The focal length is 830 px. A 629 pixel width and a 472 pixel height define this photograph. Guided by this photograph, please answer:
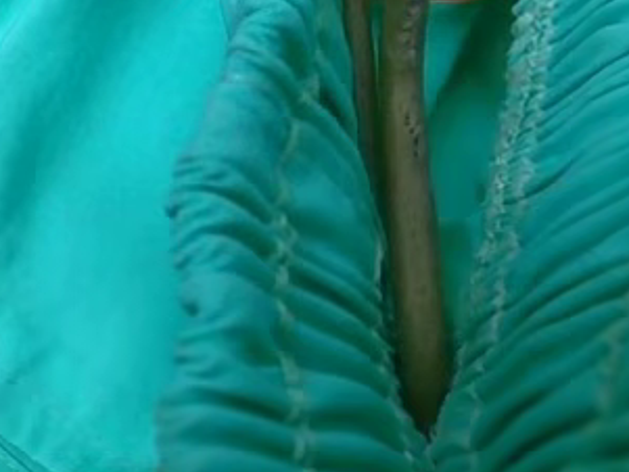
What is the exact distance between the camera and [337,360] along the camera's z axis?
0.07m

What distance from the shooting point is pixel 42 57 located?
5.39 inches

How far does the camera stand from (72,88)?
0.455 ft

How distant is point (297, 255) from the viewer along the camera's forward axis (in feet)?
0.23

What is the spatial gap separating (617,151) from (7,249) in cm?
9.8

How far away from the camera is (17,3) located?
0.464 ft

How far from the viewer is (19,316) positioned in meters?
0.13

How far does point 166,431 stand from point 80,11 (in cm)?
9.4

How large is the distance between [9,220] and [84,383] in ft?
0.10

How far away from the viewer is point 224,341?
6.6 centimetres

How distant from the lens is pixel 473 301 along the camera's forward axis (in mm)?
81

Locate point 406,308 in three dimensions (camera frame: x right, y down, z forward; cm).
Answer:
(0.9, 0.7, 7.8)

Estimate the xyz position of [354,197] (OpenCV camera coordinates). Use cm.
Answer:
(0.4, -0.4, 7.8)

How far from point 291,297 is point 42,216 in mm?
82

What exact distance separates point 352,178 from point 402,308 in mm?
13

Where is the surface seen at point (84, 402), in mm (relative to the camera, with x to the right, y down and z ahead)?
(-36, 26, 128)

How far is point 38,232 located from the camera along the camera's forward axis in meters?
0.14
